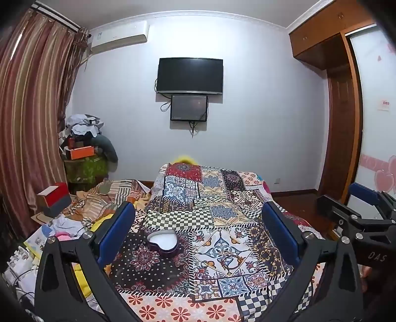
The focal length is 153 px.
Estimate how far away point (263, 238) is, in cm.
43.6
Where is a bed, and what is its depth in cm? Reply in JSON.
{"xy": [222, 247], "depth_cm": 42.1}
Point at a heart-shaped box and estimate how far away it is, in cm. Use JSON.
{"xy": [162, 243], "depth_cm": 39.5}
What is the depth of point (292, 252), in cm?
6.1
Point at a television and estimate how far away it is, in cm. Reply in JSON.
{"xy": [190, 75], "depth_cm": 149.8}
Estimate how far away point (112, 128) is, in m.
1.654
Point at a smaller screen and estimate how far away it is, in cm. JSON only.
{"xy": [189, 107], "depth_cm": 157.7}
